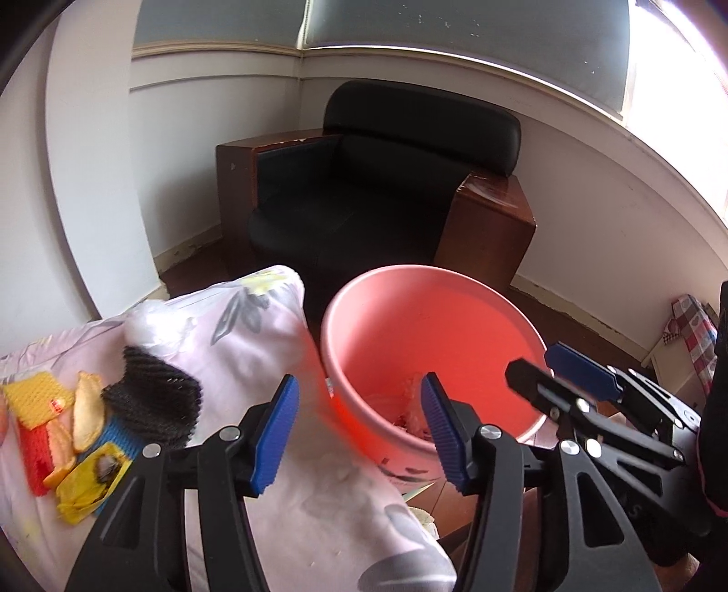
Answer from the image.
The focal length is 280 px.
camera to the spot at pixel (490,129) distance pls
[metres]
0.787

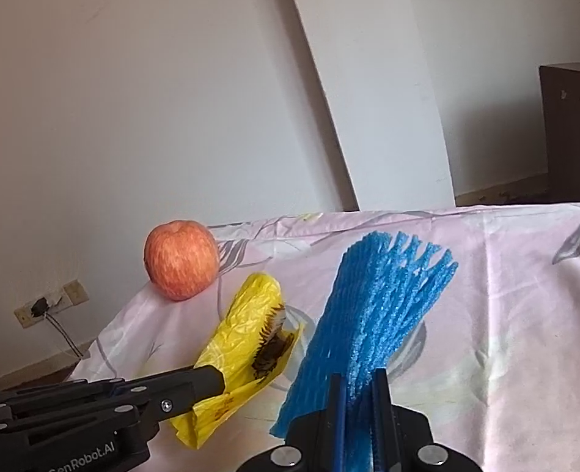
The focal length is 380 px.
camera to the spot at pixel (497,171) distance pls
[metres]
1.187

